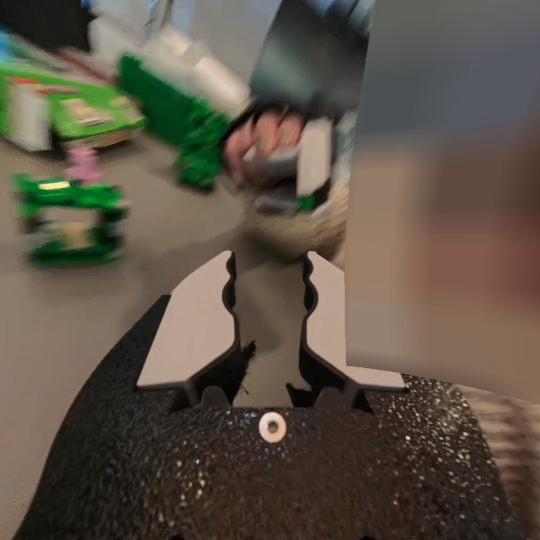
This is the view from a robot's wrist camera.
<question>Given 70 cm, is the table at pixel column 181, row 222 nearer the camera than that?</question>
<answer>Yes</answer>
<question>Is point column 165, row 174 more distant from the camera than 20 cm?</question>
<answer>Yes</answer>
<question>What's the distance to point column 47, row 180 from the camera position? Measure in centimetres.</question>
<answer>About 17.6 cm.</answer>
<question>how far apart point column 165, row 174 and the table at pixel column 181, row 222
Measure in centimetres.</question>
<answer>It's about 16.3 cm.</answer>
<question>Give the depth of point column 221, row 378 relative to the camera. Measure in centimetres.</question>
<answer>Maybe 7.2 cm.</answer>
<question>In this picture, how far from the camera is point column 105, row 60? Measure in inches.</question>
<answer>29.6 in or so.</answer>
